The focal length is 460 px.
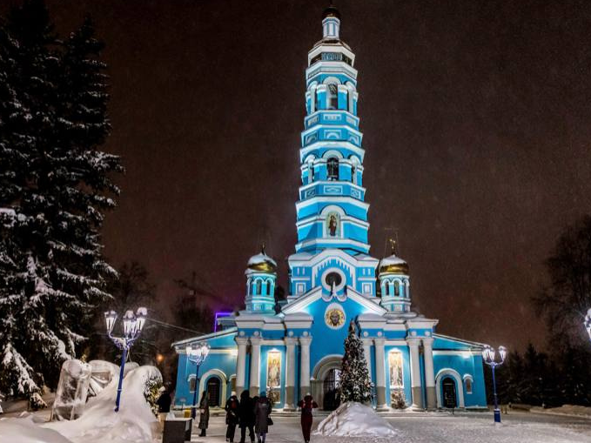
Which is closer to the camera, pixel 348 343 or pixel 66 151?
pixel 66 151

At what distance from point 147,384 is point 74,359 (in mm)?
2217

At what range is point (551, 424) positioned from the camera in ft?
55.1

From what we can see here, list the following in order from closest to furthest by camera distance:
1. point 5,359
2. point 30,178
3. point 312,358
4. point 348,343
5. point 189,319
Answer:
point 5,359, point 30,178, point 348,343, point 312,358, point 189,319

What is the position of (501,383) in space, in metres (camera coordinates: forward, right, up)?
(51.87, 23.64, -18.54)

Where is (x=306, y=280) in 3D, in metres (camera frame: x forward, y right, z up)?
(30.27, 0.77, -3.86)

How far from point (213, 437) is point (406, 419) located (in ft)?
36.4

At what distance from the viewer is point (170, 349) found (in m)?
44.2

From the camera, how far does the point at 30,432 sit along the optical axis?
6110mm

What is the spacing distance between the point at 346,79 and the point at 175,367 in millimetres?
29953

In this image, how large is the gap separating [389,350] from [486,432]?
13.6m

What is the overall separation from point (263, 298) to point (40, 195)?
18.2m

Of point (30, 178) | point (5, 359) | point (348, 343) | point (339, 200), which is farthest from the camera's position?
point (339, 200)

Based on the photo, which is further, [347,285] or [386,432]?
[347,285]

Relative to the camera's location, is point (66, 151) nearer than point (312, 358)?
Yes

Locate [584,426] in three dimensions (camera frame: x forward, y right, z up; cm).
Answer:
(1582, 1020, -722)

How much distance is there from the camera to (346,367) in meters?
20.2

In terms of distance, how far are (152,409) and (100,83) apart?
1154cm

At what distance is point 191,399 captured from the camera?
1112 inches

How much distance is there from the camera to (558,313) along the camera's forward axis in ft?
75.3

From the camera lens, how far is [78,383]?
12578mm

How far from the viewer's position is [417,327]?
27.7 m

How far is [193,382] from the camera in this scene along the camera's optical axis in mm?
28553
